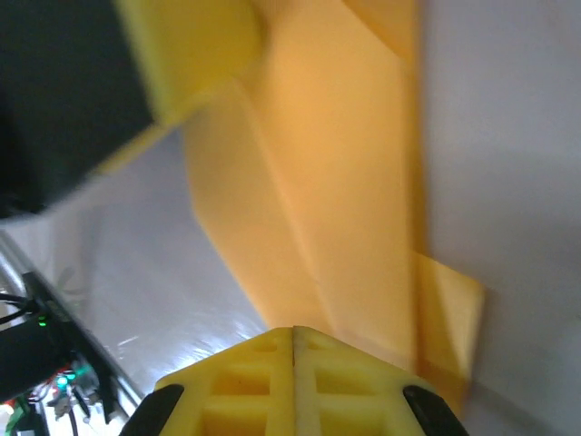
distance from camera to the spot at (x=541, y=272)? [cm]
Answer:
About 7.1 centimetres.
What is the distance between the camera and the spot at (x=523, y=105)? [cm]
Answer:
6.6 centimetres or so.
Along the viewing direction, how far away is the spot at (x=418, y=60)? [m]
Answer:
0.076 metres from the camera.
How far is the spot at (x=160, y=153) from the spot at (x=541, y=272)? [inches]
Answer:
About 5.6 inches apart.
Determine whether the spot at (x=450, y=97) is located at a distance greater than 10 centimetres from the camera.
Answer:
No
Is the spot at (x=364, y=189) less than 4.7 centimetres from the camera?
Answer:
No
